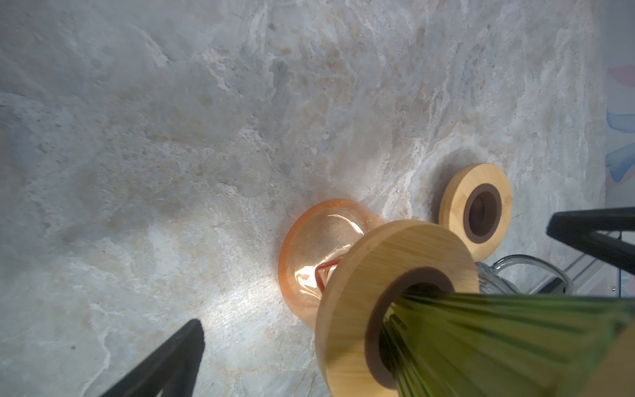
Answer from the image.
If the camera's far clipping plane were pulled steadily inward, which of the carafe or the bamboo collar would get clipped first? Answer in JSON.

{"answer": "the carafe"}

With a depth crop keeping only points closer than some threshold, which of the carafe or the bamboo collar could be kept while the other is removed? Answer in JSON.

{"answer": "the bamboo collar"}

